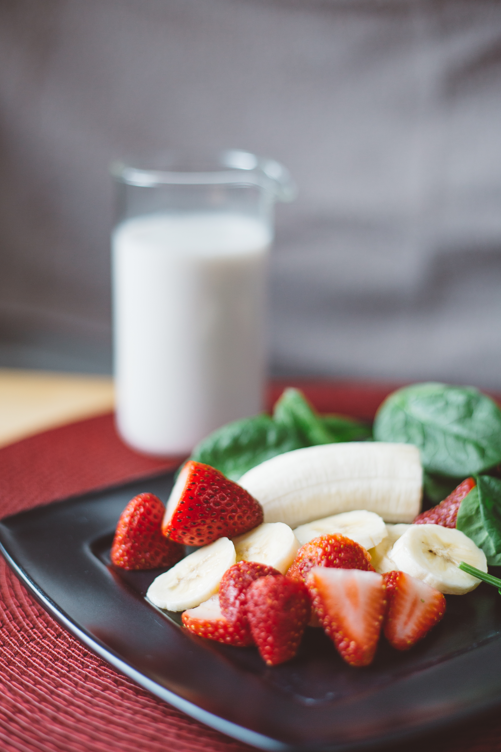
The estimated length of the strawberry at (349, 610) is three centimetres.
The span of the glass pitcher of milk from edge to edge is seven centimetres.
Seen from the camera, the strawberry at (349, 610) lies at a depth of thirty-six centimetres.
By real-world size, the winner out of the fruit on plate at (338, 482) and the glass pitcher of milk is the glass pitcher of milk.
The fruit on plate at (338, 482) has a width of three centimetres.
The glass pitcher of milk appears at a camera distance of fifty-one centimetres.
The estimated depth of the fruit on plate at (338, 482) from the camera is forty-three centimetres.
